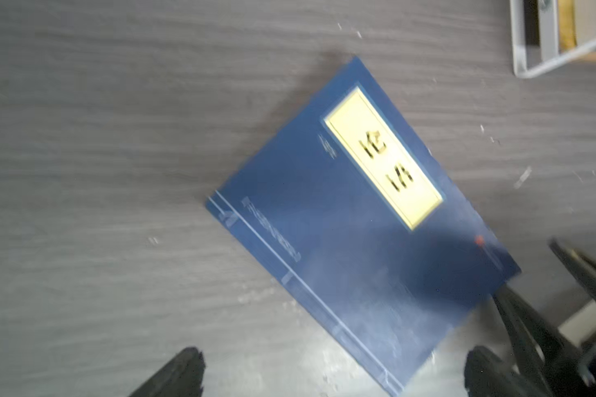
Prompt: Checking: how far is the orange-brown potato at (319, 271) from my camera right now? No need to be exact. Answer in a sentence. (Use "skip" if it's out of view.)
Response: skip

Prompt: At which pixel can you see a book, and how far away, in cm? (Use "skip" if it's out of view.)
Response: (354, 227), 18 centimetres

